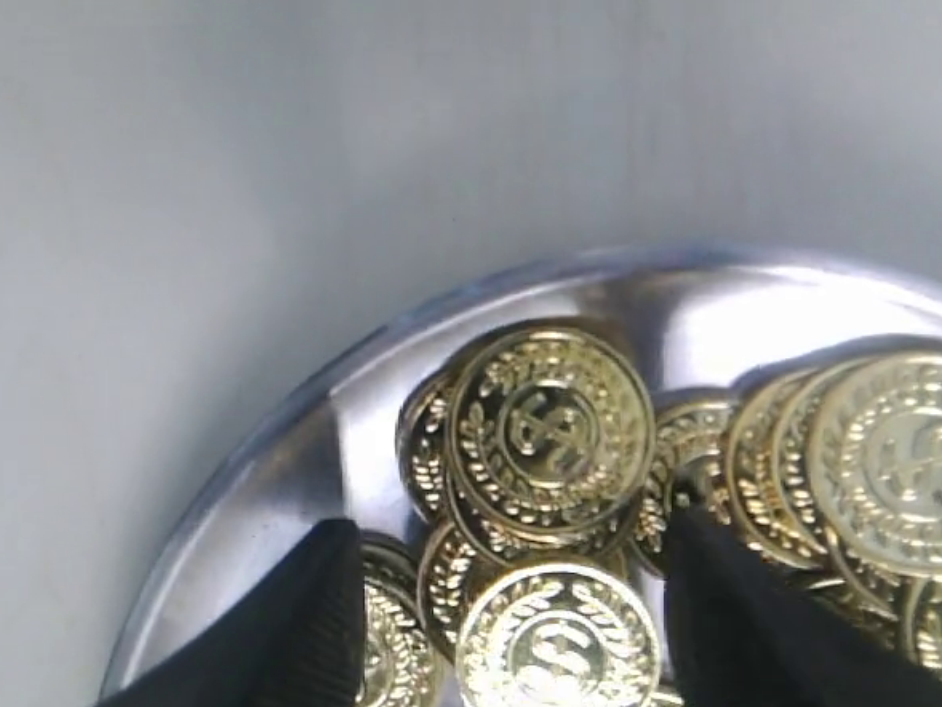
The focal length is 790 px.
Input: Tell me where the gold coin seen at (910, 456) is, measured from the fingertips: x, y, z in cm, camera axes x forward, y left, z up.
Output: (0.3, -6.2, 1.8)
